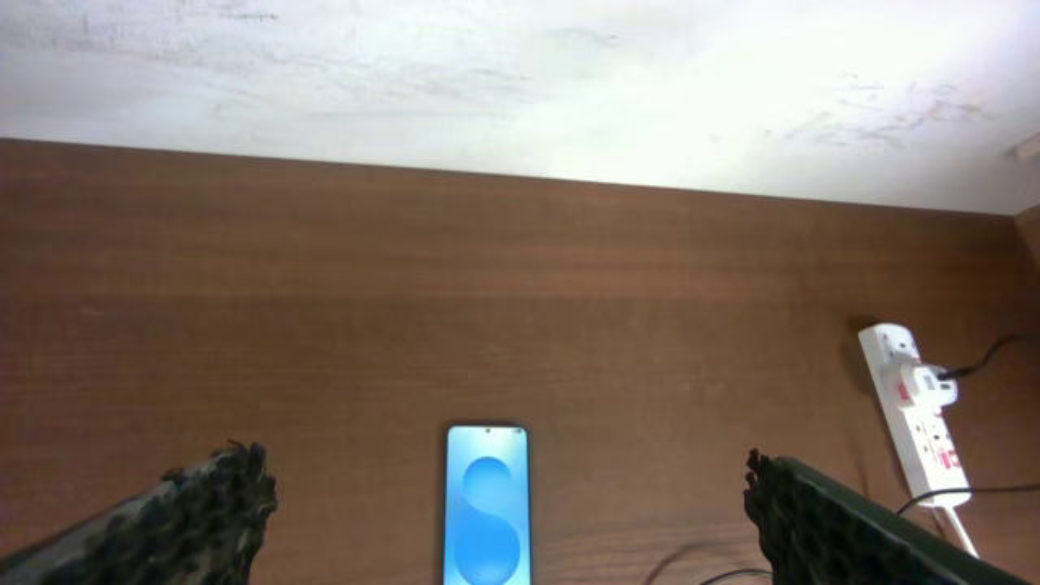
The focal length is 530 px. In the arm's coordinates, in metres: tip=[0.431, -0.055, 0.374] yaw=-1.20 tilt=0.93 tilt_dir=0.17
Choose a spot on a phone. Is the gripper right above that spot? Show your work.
Phone: at (485, 473)
Spot straight below the gripper: (393, 529)
Error right in the image: about 0.074 m
Error up in the image: about 0.046 m
Image right, in the arm's axes = (cos(yaw), sin(yaw)) = (cos(-1.20), sin(-1.20)) = (0.362, -0.932)
Image up, in the arm's axes = (-sin(yaw), cos(yaw)) = (0.932, 0.362)
Move = error right * image right + error up * image up = 0.074 * (0.362, -0.932) + 0.046 * (0.932, 0.362) = (0.070, -0.052) m
Goal = tip + move = (0.431, -0.055) + (0.070, -0.052) = (0.501, -0.107) m
Distance to move = sqrt(0.070^2 + (-0.052)^2) = 0.087 m
Lined up (within 0.02 m)? 0.087 >= 0.02, so no
